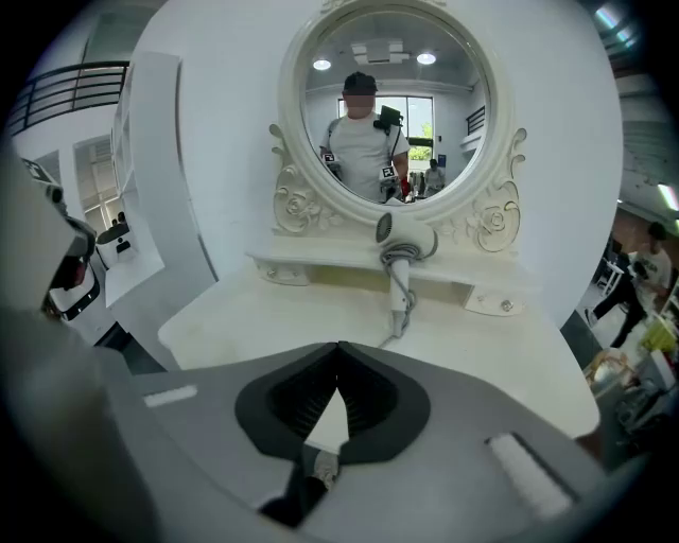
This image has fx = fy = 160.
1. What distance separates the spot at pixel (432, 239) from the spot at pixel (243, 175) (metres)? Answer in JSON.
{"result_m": 0.62}
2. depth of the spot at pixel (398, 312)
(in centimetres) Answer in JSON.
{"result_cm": 26}
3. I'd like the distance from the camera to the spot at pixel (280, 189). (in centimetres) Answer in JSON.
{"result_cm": 41}
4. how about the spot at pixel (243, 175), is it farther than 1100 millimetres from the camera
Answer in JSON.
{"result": false}
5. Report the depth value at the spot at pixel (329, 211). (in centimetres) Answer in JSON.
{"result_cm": 41}
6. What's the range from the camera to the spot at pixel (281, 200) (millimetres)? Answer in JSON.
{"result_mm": 428}
